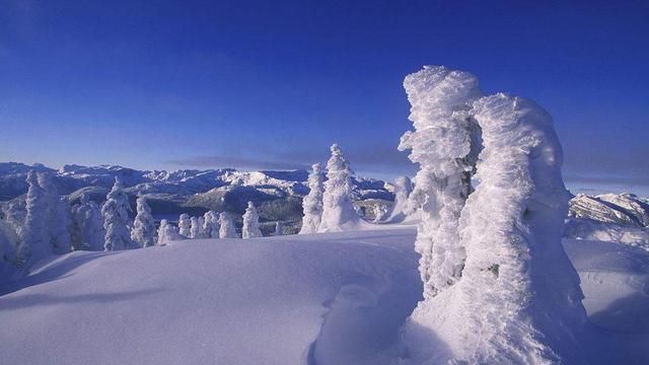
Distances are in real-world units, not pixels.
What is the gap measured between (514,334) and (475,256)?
1465 mm

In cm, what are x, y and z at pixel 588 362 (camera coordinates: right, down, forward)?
(472, 322, 665)

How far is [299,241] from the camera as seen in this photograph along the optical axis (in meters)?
13.8

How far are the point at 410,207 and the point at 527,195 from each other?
231cm

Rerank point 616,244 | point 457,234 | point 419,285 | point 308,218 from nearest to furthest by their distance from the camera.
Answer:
point 457,234 → point 419,285 → point 616,244 → point 308,218

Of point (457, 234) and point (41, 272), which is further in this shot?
point (41, 272)

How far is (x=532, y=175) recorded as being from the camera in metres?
7.02

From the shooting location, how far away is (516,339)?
20.6ft

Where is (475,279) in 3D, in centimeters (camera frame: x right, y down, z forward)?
(285, 183, 704)

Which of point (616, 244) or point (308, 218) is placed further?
point (308, 218)

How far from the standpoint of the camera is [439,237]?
8547mm

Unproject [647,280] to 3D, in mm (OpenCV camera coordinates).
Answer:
(9195, 2786, 10594)

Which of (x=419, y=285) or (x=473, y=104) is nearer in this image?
(x=473, y=104)

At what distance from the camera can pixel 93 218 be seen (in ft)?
127

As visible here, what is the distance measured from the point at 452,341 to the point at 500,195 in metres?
2.81

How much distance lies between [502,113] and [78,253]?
16894 millimetres

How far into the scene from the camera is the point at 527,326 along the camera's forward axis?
6.40 meters

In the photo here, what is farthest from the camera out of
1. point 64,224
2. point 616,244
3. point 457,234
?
point 64,224

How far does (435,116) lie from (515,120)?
5.91ft

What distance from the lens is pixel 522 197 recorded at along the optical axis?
6.79 metres

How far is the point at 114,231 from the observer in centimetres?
4181

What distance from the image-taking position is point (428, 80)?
8.61 meters

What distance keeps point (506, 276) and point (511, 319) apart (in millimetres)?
732
